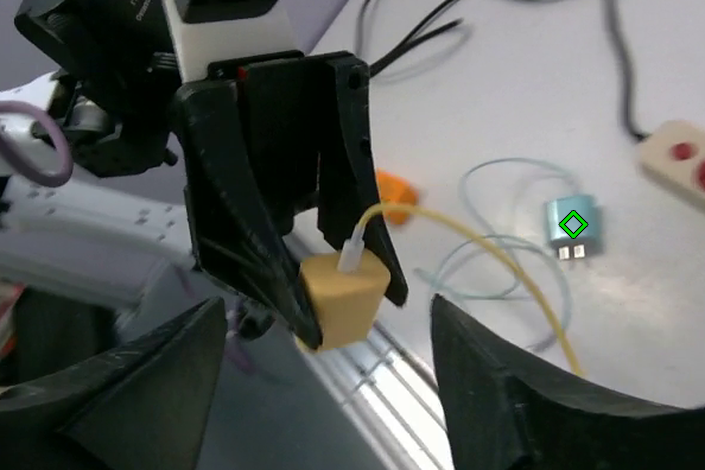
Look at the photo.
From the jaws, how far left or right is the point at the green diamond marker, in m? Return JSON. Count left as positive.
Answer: {"left_m": -0.209}
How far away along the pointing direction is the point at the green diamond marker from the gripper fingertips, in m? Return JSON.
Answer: {"value_m": 0.201}
